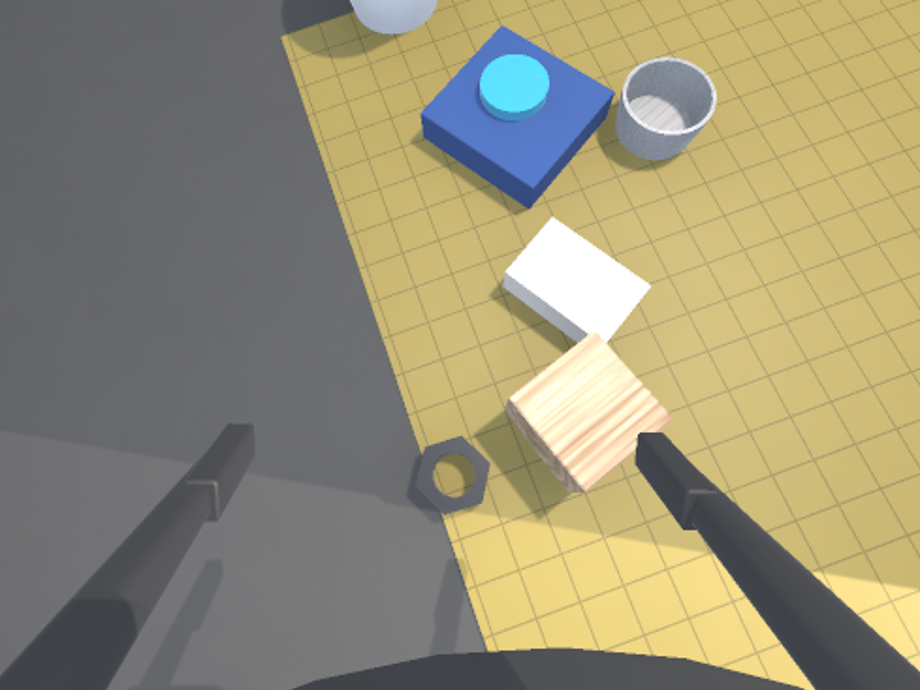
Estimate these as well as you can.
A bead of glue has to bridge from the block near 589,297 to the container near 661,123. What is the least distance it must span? Roughly 0.068 metres
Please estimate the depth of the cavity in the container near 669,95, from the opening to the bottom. Roughly 0.027 metres
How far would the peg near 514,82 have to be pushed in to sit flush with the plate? Roughly 0.008 metres
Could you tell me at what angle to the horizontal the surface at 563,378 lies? Roughly 0°
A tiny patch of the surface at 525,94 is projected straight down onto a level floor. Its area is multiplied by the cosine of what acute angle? Roughly 0°
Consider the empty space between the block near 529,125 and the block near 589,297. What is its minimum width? Roughly 0.019 metres
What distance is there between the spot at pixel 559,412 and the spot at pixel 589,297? Roughly 0.066 metres
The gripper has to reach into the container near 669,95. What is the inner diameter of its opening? Roughly 0.044 metres
